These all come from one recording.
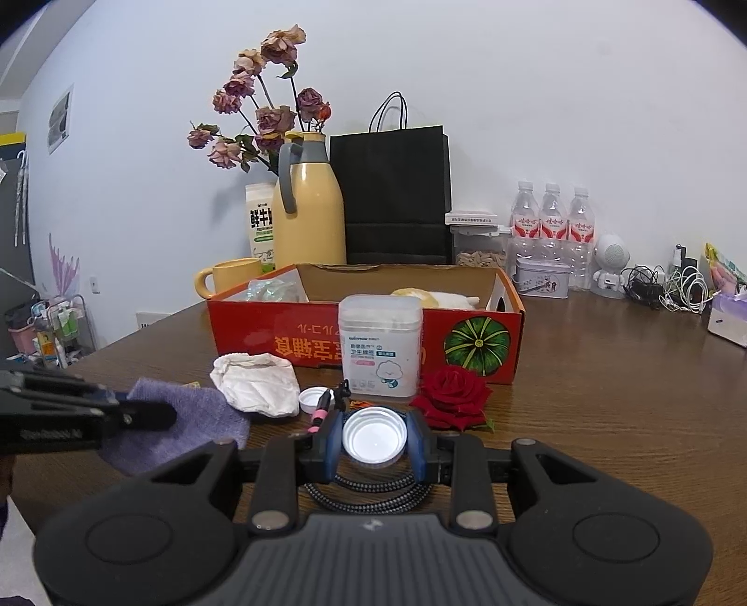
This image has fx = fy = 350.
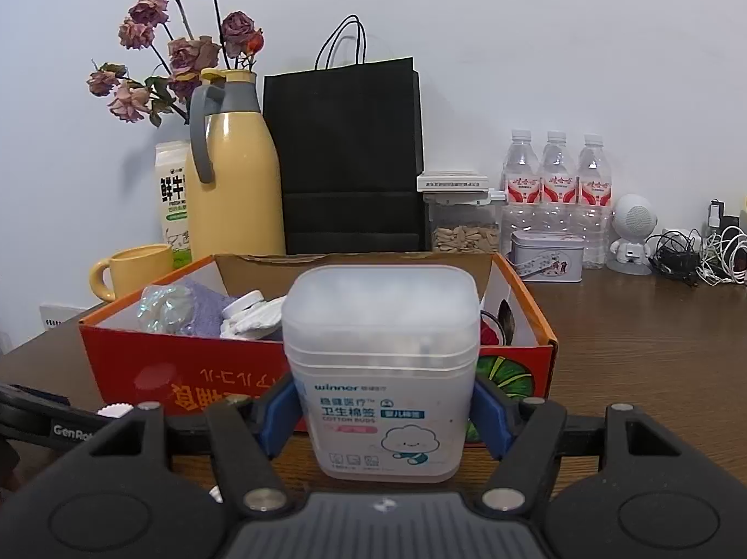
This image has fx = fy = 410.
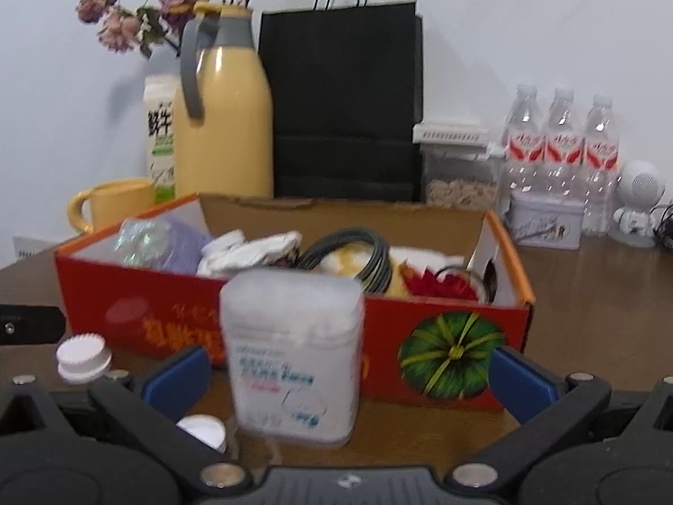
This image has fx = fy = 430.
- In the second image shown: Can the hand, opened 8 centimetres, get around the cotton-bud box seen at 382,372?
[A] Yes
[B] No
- A
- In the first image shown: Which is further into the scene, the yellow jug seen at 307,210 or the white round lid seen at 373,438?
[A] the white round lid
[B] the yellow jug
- B
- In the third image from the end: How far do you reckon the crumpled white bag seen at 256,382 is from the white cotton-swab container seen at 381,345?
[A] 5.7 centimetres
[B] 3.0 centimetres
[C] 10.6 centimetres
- C
